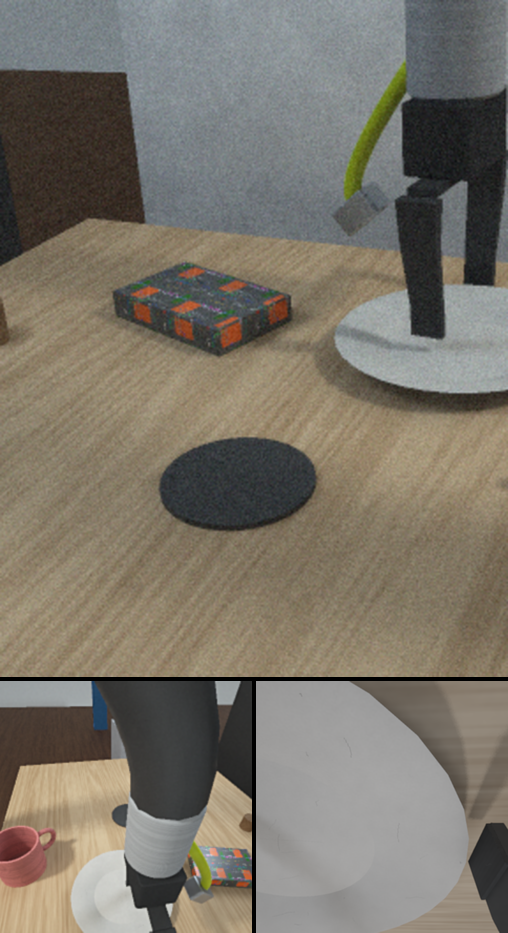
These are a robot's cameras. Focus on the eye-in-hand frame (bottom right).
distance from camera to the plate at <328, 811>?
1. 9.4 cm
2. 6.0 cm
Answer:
1
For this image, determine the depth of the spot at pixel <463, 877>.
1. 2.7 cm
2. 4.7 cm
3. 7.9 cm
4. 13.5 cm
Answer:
4
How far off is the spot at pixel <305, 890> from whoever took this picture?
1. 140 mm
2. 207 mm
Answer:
1
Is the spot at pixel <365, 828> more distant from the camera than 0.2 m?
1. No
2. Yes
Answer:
1
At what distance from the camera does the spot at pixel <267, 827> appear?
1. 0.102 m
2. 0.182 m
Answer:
1
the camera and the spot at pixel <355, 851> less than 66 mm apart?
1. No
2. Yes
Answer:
1
